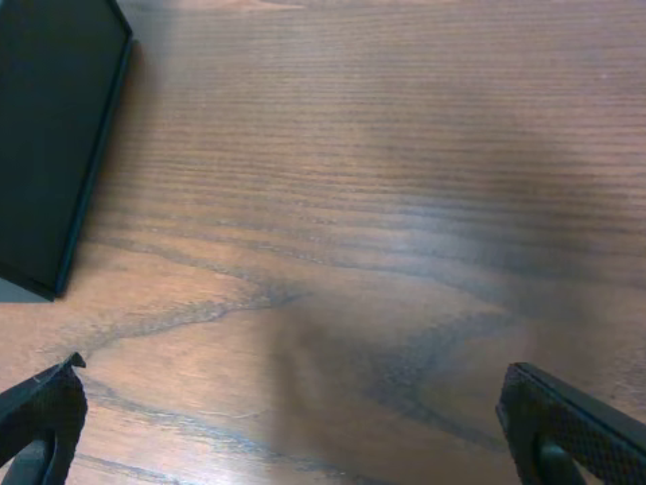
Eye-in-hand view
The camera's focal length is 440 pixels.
distance camera point (323, 342)
Answer in a sentence. In camera coordinates, point (323, 342) has a depth of 17.7 centimetres.
Please give distance of point (355, 150) from point (35, 381). Answer in a sentence. Point (355, 150) and point (35, 381) are 17.0 centimetres apart.
depth of point (35, 381)
Answer in a sentence. Point (35, 381) sits 7.7 centimetres from the camera.
Where along the depth axis is point (159, 280), counting from the camera? Answer in a sentence. By my estimate, point (159, 280) is 19.6 centimetres from the camera.
Report the depth value at point (355, 150). Answer in a sentence. Point (355, 150) has a depth from the camera of 21.4 centimetres.
Point (323, 342) is how far from point (195, 50)? Answer in a sentence. From point (195, 50) to point (323, 342) it is 19.2 centimetres.
From where this photo was taken, how far away is point (182, 391)? Answer in a sentence. From the viewpoint of this photo, point (182, 391) is 17.4 centimetres away.
